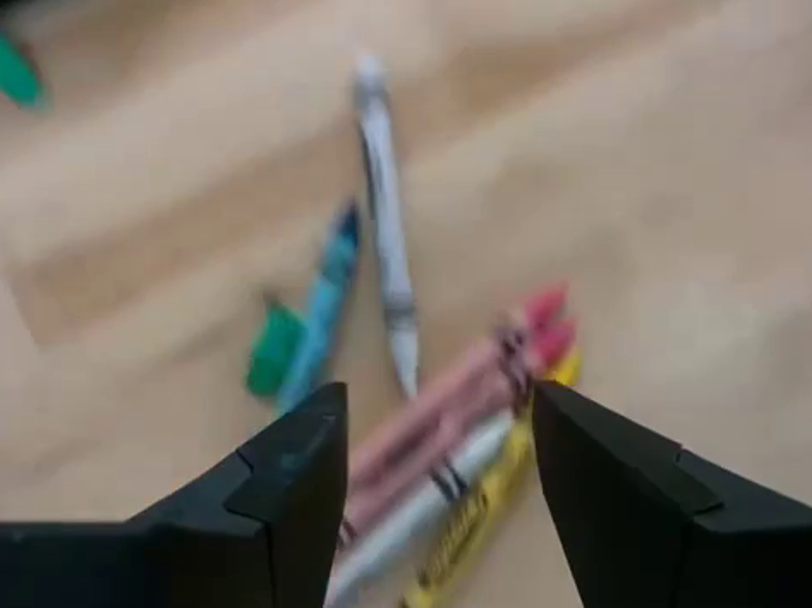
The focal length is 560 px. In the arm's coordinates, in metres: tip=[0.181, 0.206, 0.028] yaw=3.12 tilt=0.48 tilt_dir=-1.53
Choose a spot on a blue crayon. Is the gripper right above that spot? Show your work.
Blue crayon: at (328, 292)
Going straight down, the gripper lands at: (438, 404)
Offset right in the picture ≈ -0.029 m
Offset up in the picture ≈ 0.029 m
Picture right, in the arm's axes = (cos(yaw), sin(yaw)) = (cos(3.12), sin(3.12)) = (-1.000, 0.022)
Picture up, in the arm's axes = (-sin(yaw), cos(yaw)) = (-0.022, -1.000)
Move = offset right × picture right + offset up × picture up = -0.029 × (-1.000, 0.022) + 0.029 × (-0.022, -1.000) = (0.028, -0.030) m
Goal = tip + move = (0.181, 0.206) + (0.028, -0.030) = (0.209, 0.176) m
Length of the move = √(0.028² + (-0.030)²) = 0.041 m
Lined up (within 0.02 m)? 0.041 ≥ 0.02, so no
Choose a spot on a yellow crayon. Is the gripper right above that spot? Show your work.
Yellow crayon: at (472, 521)
Going straight down, the gripper lands at: (438, 404)
Offset right in the picture ≈ 0.009 m
Offset up in the picture ≈ -0.030 m
Picture right, in the arm's axes = (cos(yaw), sin(yaw)) = (cos(3.12), sin(3.12)) = (-1.000, 0.022)
Picture up, in the arm's axes = (-sin(yaw), cos(yaw)) = (-0.022, -1.000)
Move = offset right × picture right + offset up × picture up = 0.009 × (-1.000, 0.022) + (-0.030) × (-0.022, -1.000) = (-0.008, 0.030) m
Goal = tip + move = (0.181, 0.206) + (-0.008, 0.030) = (0.173, 0.236) m
Length of the move = √((-0.008)² + 0.030²) = 0.031 m
Lined up (within 0.02 m)? 0.031 ≥ 0.02, so no
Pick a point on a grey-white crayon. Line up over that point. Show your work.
Grey-white crayon: at (369, 91)
Going straight down, the gripper lands at: (438, 404)
Offset right in the picture ≈ -0.019 m
Offset up in the picture ≈ 0.088 m
Picture right, in the arm's axes = (cos(yaw), sin(yaw)) = (cos(3.12), sin(3.12)) = (-1.000, 0.022)
Picture up, in the arm's axes = (-sin(yaw), cos(yaw)) = (-0.022, -1.000)
Move = offset right × picture right + offset up × picture up = -0.019 × (-1.000, 0.022) + 0.088 × (-0.022, -1.000) = (0.017, -0.088) m
Goal = tip + move = (0.181, 0.206) + (0.017, -0.088) = (0.198, 0.118) m
Length of the move = √(0.017² + (-0.088)²) = 0.090 m
Lined up already (within 0.02 m)? 0.090 ≥ 0.02, so no
